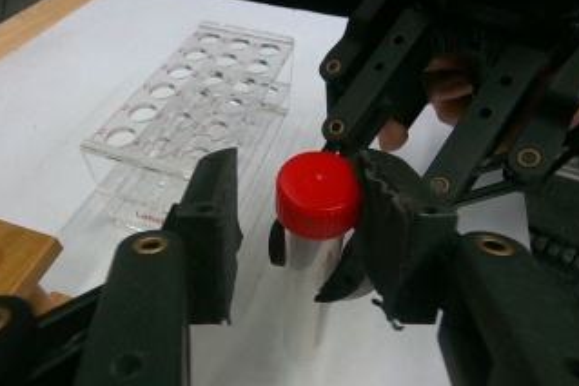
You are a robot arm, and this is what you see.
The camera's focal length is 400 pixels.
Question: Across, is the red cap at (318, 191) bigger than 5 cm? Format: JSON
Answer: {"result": false}

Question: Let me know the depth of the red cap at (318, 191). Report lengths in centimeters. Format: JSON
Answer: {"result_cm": 9.3}

